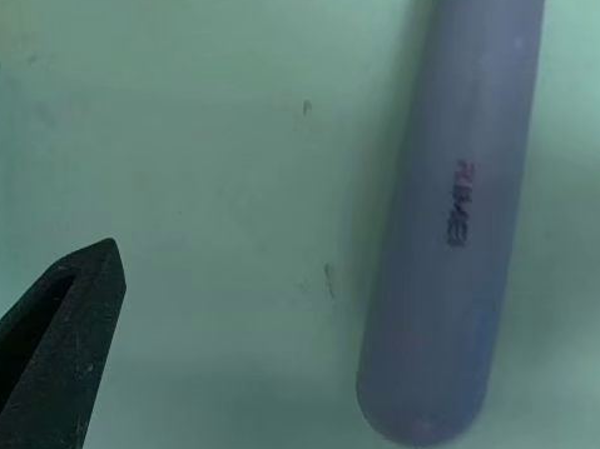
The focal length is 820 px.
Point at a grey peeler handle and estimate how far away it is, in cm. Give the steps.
Position in the image: (455, 203)
Edges: (395, 188), (517, 210)
Span in the image = sqrt((517 - 395)^2 + (210 - 188)^2) = 124 px
Physical span ≈ 2.2 cm
Distance = focal length * physical span / span in the image = 820 * 2.2 / 124 = 14.5 cm
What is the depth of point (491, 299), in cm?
14.6
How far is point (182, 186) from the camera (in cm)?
16.1
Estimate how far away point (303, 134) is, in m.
0.157
